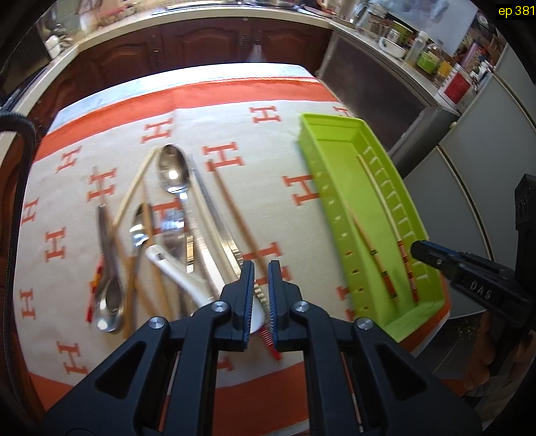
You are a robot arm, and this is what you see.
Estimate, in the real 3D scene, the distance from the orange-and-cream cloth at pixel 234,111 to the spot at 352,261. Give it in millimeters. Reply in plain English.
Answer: 280 mm
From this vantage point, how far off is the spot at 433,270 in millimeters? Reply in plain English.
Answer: The depth is 180 mm.
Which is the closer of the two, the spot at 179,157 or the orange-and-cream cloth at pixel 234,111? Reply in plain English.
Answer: It's the spot at 179,157.
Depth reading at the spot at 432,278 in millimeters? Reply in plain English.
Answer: I'd estimate 181 mm.
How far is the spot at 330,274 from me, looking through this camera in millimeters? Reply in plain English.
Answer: 210 mm or so.
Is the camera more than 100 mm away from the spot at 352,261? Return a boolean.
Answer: true
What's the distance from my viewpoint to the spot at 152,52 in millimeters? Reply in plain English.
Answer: 541 mm or so.
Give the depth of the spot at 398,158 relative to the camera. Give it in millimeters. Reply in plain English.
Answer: The depth is 602 mm.
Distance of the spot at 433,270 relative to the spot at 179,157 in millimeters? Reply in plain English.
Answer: About 343 mm, straight-line.
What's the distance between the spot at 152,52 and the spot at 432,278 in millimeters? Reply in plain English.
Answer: My estimate is 1020 mm.
